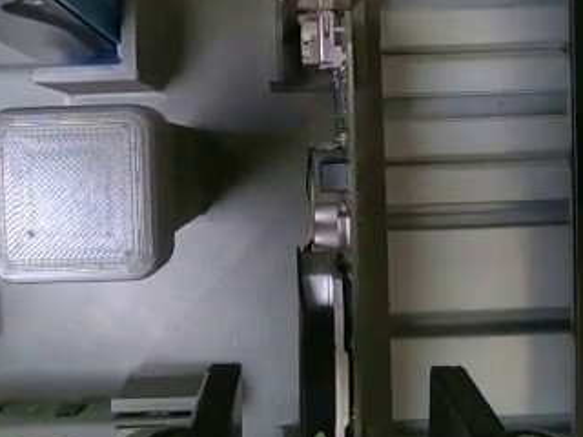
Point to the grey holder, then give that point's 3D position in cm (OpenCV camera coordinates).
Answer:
[177, 392], at (-3.8, 5.7, 24.2)

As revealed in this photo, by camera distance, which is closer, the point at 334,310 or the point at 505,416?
the point at 334,310

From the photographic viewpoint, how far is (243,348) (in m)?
0.26

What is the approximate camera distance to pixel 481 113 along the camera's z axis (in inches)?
10.10

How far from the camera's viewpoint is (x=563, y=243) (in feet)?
0.86

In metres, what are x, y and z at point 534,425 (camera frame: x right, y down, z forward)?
(0.088, 0.075, 0.267)

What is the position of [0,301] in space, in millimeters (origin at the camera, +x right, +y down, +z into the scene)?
(-104, 29, 258)

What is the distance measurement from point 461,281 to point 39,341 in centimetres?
15.3

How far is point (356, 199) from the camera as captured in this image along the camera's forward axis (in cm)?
17.8

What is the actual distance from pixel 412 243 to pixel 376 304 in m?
0.03

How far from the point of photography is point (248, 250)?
0.841 feet

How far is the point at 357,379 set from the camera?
0.611ft

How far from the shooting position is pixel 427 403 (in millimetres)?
267

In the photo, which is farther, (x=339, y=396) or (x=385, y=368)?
(x=385, y=368)

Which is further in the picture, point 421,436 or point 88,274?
point 421,436

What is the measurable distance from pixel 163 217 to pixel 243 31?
140 mm

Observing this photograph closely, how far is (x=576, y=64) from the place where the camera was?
9.26 inches

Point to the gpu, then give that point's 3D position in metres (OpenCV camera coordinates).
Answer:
(347, 268), at (0.014, 0.013, 0.188)

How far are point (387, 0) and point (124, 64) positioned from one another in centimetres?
9.8
